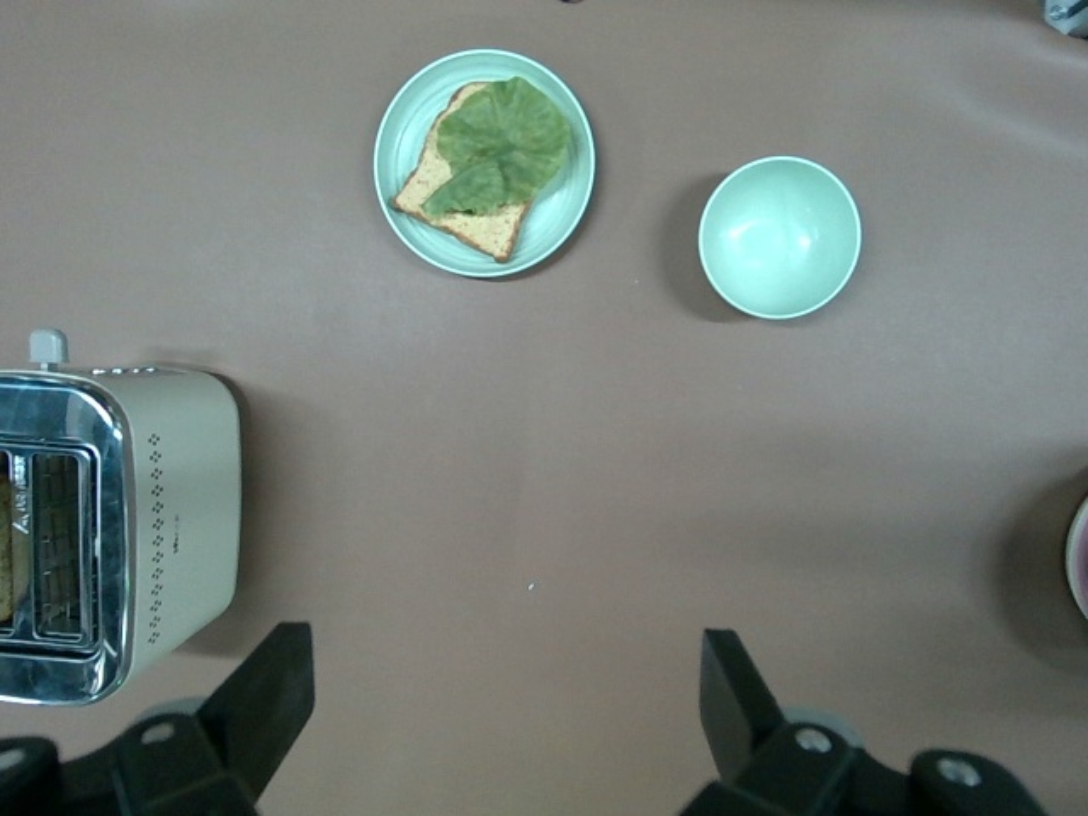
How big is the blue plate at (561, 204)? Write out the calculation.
Actual size ≈ 20.1 cm
Edge pixels: (484, 50), (484, 276)
Size in pixels = 276 - 50 = 226 px
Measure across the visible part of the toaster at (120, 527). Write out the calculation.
Actual size ≈ 24.4 cm
Edge pixels: (120, 368), (120, 685)
Size in pixels = 685 - 368 = 317 px
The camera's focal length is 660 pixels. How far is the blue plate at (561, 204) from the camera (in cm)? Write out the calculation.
Depth = focal length × actual size / size in pixels = 660 × 20.1 / 226 = 58.7 cm
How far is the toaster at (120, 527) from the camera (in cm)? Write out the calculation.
Depth = focal length × actual size / size in pixels = 660 × 24.4 / 317 = 50.8 cm
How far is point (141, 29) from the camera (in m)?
0.613
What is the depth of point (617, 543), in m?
0.636
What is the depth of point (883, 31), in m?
0.584
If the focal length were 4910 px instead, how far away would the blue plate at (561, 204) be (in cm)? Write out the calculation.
Depth = focal length × actual size / size in pixels = 4910 × 20.1 / 226 = 436.7 cm
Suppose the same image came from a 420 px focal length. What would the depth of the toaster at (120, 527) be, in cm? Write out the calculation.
Depth = focal length × actual size / size in pixels = 420 × 24.4 / 317 = 32.3 cm
